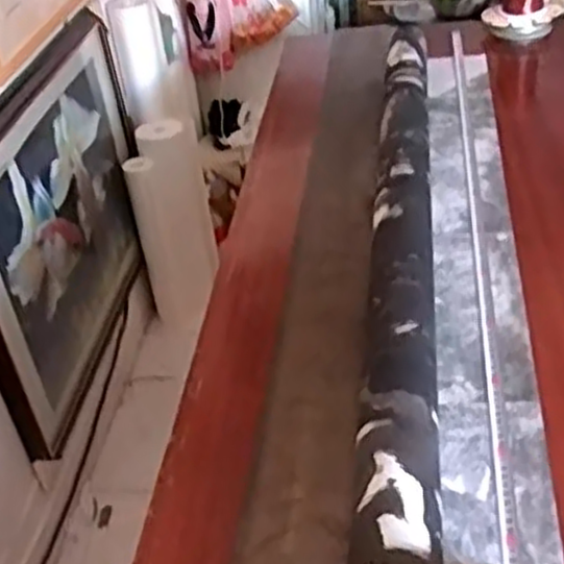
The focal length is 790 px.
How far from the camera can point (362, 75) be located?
5.318 ft

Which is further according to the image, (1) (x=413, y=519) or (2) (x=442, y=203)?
(2) (x=442, y=203)

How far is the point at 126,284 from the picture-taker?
7.315 feet

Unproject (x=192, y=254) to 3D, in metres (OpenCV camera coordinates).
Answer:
(-0.278, -0.083, 2.446)

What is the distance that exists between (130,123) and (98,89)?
17.5cm

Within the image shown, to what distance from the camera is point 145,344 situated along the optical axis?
2404mm

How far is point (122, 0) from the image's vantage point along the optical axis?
219.7 centimetres

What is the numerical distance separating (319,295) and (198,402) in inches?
8.79

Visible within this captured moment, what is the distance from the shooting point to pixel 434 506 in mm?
622

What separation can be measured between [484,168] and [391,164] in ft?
0.630

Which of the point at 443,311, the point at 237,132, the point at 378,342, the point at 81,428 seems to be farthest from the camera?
the point at 237,132

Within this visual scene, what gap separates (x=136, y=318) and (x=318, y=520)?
1.730m

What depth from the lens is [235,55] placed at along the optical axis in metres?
2.494

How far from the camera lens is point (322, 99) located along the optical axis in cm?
155.2

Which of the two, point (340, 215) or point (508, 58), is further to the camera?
point (508, 58)

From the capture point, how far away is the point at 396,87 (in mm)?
1340

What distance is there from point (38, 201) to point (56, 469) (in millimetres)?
613

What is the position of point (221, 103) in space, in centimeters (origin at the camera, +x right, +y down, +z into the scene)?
(-19.7, -57.6, 259.8)

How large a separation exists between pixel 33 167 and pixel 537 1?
1081mm

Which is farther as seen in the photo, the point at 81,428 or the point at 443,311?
the point at 81,428

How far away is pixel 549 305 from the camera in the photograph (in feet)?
3.000

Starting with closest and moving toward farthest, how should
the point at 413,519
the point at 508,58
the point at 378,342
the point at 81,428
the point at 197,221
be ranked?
the point at 413,519, the point at 378,342, the point at 508,58, the point at 81,428, the point at 197,221

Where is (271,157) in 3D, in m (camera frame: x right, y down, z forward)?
(-0.018, -0.206, 1.332)
